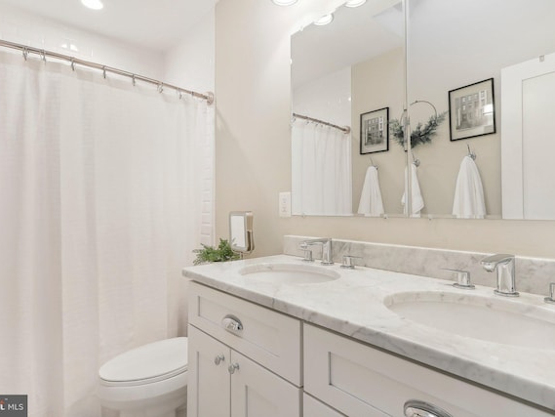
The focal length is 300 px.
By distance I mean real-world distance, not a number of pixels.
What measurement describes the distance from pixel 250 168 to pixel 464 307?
1.25 meters

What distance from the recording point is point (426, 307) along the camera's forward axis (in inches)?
32.2

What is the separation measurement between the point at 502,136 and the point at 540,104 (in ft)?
0.35

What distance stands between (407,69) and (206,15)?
5.26ft

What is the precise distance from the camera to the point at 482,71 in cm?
92

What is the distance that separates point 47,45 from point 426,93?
93.0 inches

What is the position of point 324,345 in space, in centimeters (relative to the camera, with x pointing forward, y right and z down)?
(64, 10, 29)

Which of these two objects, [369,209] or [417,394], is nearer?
[417,394]

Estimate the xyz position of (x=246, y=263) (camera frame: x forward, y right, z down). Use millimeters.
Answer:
(1248, -131, 228)

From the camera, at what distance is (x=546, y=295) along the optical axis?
2.52 feet

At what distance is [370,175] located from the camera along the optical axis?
47.3 inches

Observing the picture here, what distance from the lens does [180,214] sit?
184 cm

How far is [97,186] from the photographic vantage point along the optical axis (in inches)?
60.9

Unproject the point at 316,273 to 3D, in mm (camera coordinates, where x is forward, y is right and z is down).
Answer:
(1200, 156, 262)

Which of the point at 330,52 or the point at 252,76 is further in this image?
the point at 252,76

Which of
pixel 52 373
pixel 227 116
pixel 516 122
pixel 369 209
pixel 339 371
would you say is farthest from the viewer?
pixel 227 116

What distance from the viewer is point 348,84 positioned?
1.27m

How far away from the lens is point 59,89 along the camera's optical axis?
4.74ft

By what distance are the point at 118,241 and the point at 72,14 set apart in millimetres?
1588

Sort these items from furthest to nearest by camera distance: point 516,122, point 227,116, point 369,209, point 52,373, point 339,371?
point 227,116 → point 52,373 → point 369,209 → point 516,122 → point 339,371

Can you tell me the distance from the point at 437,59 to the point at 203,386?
4.53 ft

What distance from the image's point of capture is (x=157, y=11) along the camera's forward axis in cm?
198

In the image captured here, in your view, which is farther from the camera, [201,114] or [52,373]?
[201,114]
